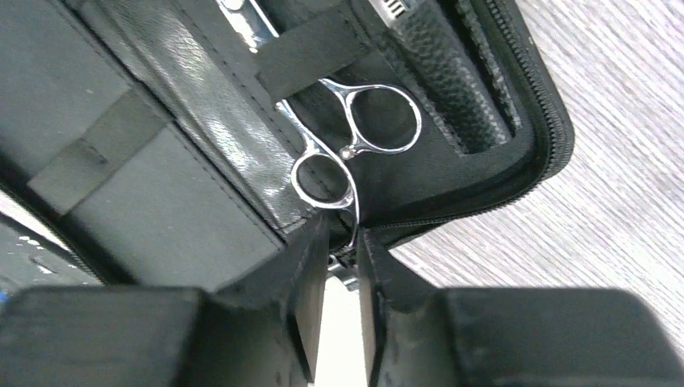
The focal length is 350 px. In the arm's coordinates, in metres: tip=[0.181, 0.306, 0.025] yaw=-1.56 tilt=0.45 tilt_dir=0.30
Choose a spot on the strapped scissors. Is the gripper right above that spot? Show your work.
Strapped scissors: pixel (260, 32)
Going straight down, the gripper lands at: (338, 228)
Offset right in the picture: about -0.026 m
Offset up in the picture: about 0.078 m
Picture right, in the arm's axes = (cos(yaw), sin(yaw)) = (cos(-1.56), sin(-1.56)) = (0.011, -1.000)
Picture up, in the arm's axes = (-sin(yaw), cos(yaw)) = (1.000, 0.011)
Move = offset right * picture right + offset up * picture up = -0.026 * (0.011, -1.000) + 0.078 * (1.000, 0.011) = (0.078, 0.027) m
Target = tip + move = (0.181, 0.306) + (0.078, 0.027) = (0.259, 0.333) m
Length of the move = sqrt(0.078^2 + 0.027^2) = 0.083 m
Lined up (within 0.02 m)? 0.083 >= 0.02, so no
